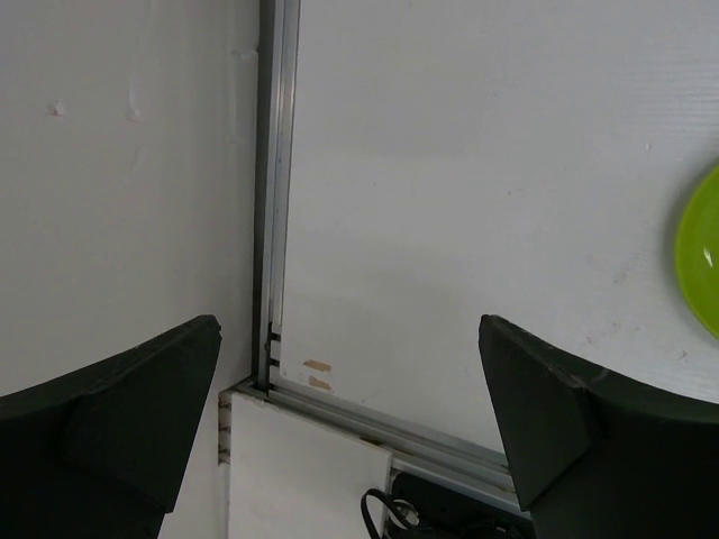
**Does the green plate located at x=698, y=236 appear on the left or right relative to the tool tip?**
The answer is right.

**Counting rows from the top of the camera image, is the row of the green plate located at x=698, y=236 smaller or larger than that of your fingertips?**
The row number is smaller for the green plate located at x=698, y=236.

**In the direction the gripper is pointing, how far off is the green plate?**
10.7 cm more.

